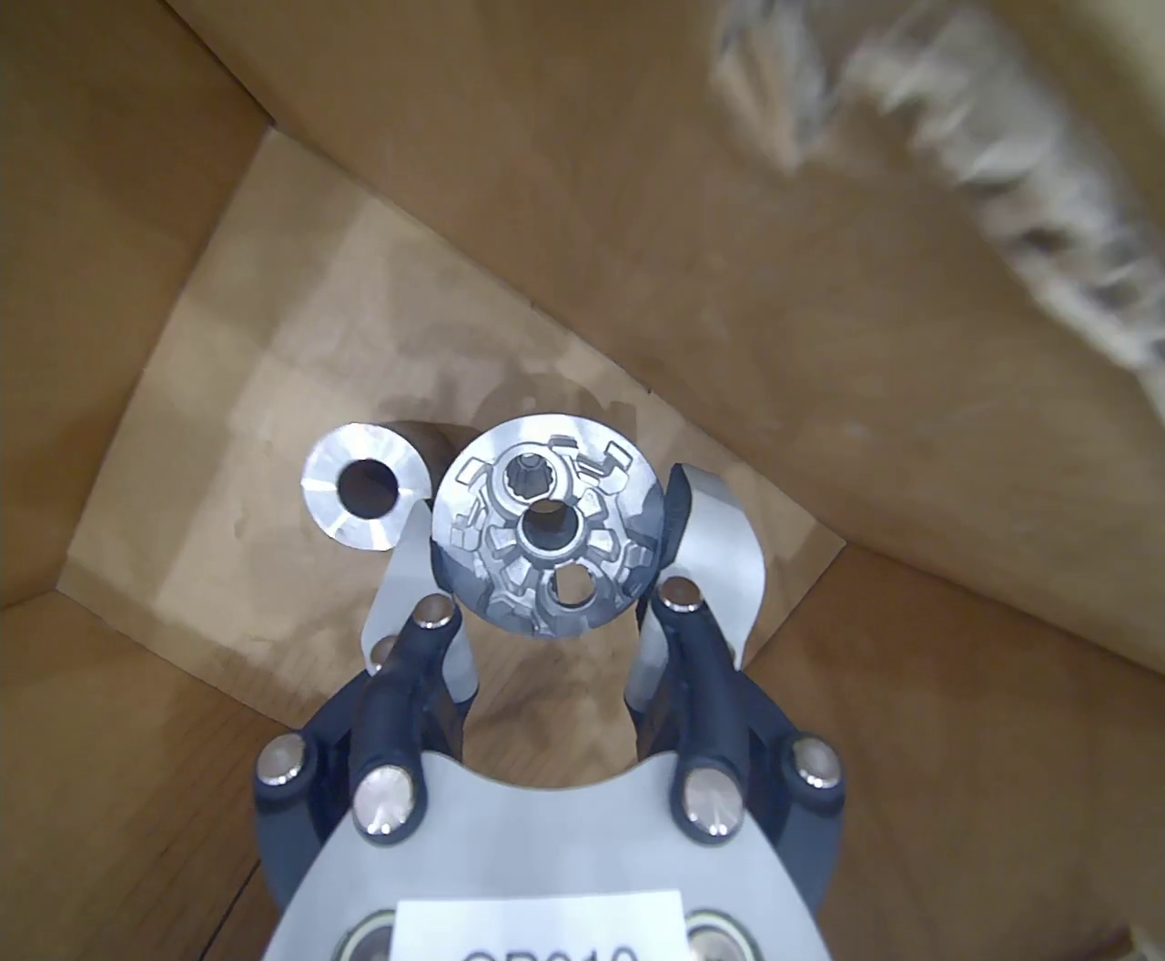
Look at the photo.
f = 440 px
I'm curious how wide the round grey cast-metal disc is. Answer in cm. 5 cm
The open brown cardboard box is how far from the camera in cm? 9 cm
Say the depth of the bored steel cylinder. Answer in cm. 14 cm
